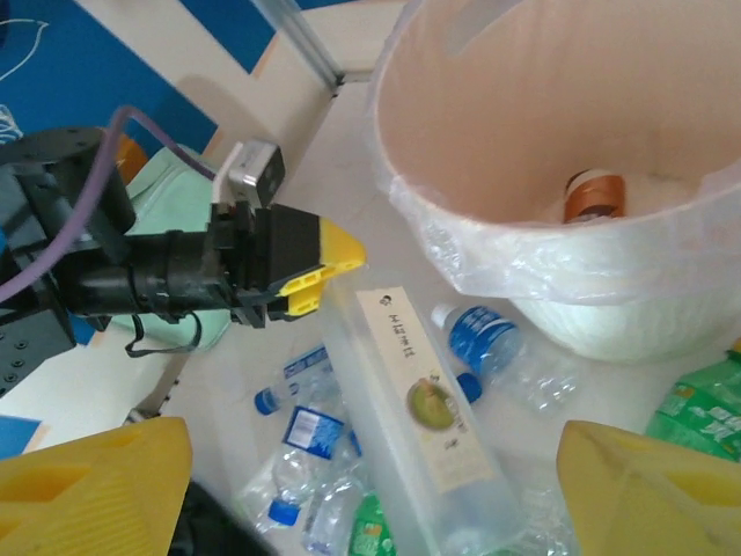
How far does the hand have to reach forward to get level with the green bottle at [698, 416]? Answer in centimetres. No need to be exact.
Measured along the approach axis, the fingertips are short of the green bottle at [698, 416] by 19 cm.
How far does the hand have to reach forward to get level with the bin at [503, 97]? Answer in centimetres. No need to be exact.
Measured along the approach axis, the fingertips are short of the bin at [503, 97] by 36 cm.
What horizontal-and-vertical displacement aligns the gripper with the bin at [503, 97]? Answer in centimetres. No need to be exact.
Depth aside, aligning with the bin at [503, 97] needs a move of 11 cm right and 3 cm up.
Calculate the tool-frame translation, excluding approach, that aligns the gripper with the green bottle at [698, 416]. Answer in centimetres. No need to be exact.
To center the green bottle at [698, 416] on the tool axis, the gripper moves 25 cm right and 17 cm down.
